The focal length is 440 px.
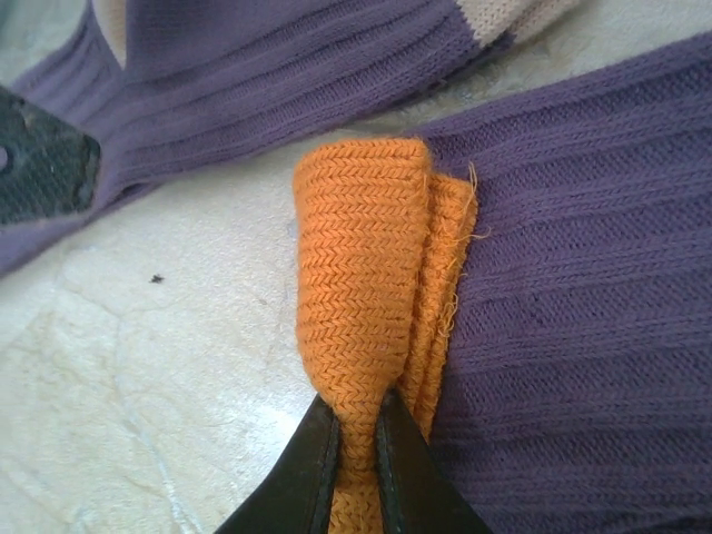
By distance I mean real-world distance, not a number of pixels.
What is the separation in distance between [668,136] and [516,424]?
64mm

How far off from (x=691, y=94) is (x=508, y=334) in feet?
0.189

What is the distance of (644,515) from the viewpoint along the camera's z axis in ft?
0.250

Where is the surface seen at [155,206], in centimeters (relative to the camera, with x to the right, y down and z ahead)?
(-7.0, -2.1, 15.5)

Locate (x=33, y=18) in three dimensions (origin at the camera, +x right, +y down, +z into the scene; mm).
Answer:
(-163, -126, 222)

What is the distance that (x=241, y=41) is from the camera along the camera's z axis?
132 mm

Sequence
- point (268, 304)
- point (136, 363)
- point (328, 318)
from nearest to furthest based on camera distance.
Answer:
point (328, 318) → point (268, 304) → point (136, 363)

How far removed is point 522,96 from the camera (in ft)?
0.319

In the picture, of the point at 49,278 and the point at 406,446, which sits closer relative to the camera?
the point at 406,446

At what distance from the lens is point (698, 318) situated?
3.05 inches

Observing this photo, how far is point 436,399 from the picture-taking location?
0.315ft

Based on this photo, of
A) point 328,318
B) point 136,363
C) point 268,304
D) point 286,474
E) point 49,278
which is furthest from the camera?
point 49,278

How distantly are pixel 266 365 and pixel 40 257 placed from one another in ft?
0.418

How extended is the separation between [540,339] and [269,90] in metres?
0.096

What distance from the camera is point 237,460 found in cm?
12.0

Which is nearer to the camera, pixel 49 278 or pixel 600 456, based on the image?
pixel 600 456

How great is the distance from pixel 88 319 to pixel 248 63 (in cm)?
10.9

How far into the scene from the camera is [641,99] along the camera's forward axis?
87mm

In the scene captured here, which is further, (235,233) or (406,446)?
(235,233)

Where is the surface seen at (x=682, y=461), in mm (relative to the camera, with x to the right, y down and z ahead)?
(57, 34, 75)

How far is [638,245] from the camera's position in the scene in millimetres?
84

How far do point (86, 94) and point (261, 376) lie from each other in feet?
0.434

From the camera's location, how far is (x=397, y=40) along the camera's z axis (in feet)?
0.335
